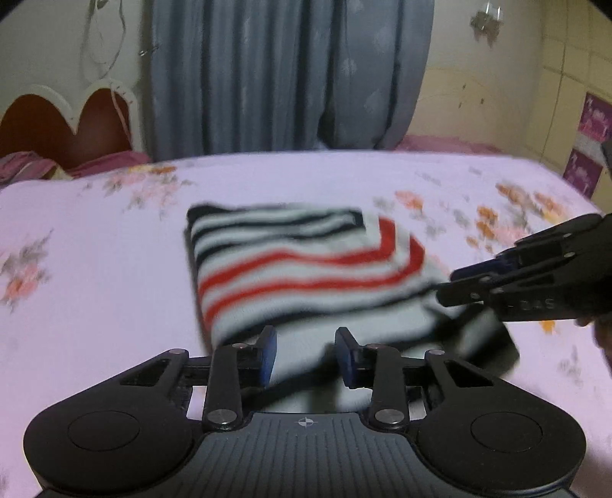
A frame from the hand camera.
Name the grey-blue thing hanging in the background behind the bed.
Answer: A curtain
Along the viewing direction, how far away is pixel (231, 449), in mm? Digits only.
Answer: 52
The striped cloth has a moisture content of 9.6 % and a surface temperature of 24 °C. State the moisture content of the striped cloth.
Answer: 9.6 %
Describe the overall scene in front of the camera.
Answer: A striped piece of fabric lies folded on a bed covered with a pale floral sheet, with black gripper jaws in the foreground. Another black gripper reaches in from the right. Behind the bed are a grey-blue curtain, a wall and a brown headboard with a curved white edge.
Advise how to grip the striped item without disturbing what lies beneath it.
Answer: Pinch an edge gently and lift straight up
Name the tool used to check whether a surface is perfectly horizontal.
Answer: A spirit level
